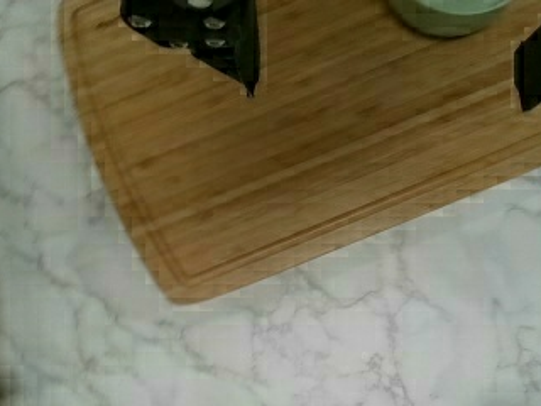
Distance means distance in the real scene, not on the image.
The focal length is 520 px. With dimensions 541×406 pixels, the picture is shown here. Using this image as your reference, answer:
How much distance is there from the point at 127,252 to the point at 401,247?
23.0 centimetres

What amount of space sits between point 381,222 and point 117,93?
247 millimetres

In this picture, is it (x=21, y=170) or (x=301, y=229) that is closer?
(x=301, y=229)

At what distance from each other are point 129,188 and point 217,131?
0.285ft

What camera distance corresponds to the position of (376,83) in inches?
16.82

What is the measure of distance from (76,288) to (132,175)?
0.108 metres

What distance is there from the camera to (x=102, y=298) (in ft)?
1.457

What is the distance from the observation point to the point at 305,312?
0.428 meters

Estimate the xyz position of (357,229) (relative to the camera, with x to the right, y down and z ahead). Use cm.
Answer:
(7.1, 2.1, 42.4)

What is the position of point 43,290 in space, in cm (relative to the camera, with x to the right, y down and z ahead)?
(-19.3, 7.4, 44.9)

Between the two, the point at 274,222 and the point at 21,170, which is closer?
the point at 274,222

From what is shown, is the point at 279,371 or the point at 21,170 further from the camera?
the point at 21,170

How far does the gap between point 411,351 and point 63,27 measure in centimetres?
40.5

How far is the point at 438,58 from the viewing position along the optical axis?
0.424 metres

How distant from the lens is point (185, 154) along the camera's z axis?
0.433 meters

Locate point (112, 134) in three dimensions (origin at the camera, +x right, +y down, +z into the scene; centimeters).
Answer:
(-13.3, -5.8, 44.2)

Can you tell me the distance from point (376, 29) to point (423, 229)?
170 mm

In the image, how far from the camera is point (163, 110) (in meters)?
0.440

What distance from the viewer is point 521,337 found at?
1.354 ft

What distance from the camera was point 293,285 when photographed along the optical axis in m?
0.431

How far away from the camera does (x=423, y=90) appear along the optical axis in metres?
0.424
